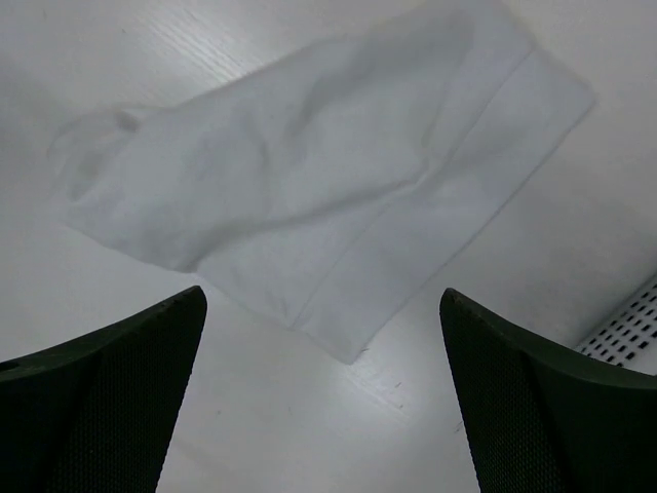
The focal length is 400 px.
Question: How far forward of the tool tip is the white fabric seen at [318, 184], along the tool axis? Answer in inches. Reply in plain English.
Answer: The fingertips would draw even with the white fabric seen at [318, 184] after a forward move of 6.8 in.

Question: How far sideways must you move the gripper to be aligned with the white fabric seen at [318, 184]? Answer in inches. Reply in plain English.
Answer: The arm's lateral step to align the jaws with the white fabric seen at [318, 184] is 0.4 in to the left.

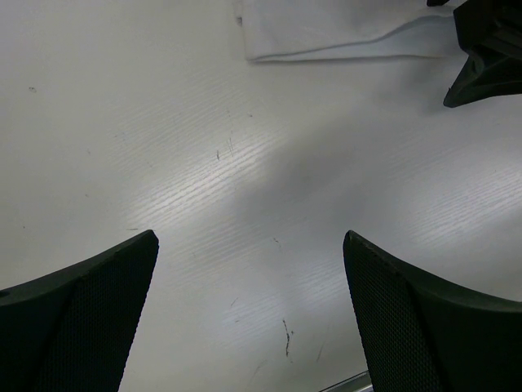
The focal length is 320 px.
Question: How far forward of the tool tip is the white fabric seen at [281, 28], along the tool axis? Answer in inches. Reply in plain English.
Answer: The fingertips would draw even with the white fabric seen at [281, 28] after a forward move of 9.0 in.

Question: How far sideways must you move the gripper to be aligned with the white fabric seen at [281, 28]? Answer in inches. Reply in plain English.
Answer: The arm's lateral step to align the jaws with the white fabric seen at [281, 28] is 0.9 in to the right.

